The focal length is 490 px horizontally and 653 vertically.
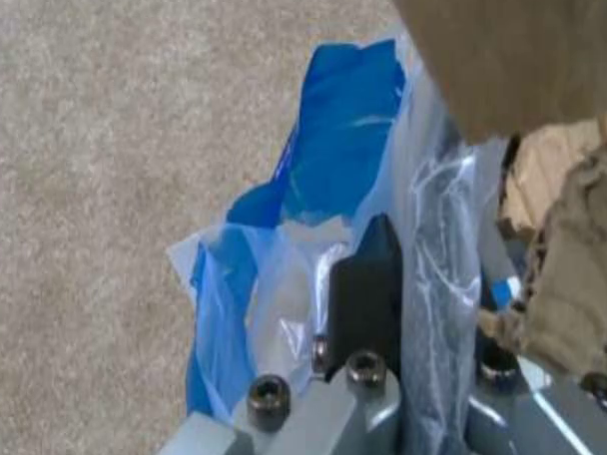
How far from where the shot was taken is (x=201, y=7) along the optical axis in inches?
19.36

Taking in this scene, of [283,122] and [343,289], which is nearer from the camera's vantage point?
[343,289]

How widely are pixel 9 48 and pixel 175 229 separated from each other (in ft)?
0.617

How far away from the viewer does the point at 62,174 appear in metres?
0.417

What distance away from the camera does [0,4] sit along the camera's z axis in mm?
457

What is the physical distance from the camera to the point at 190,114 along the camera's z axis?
45.4cm

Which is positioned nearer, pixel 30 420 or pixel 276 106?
pixel 30 420

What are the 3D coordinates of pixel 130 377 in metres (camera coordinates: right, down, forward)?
(-0.129, 0.085, 0.377)

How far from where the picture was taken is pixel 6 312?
1.239 feet

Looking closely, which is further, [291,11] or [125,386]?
[291,11]

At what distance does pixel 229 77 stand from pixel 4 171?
0.634 feet

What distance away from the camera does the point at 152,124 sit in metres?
0.445

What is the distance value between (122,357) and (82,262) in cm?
6.6

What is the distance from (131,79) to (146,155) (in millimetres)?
60

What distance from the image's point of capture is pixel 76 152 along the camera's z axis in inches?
16.75

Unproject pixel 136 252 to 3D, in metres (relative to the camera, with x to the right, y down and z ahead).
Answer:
(-0.134, 0.016, 0.407)

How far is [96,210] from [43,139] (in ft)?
0.213

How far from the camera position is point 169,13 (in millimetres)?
483

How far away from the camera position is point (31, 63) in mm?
444

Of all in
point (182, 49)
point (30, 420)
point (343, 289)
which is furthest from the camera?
point (182, 49)

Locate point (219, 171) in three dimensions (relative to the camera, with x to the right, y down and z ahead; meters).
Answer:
(-0.073, -0.037, 0.441)

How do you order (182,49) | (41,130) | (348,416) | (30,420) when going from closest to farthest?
(348,416)
(30,420)
(41,130)
(182,49)

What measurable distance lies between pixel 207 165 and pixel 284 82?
100 millimetres
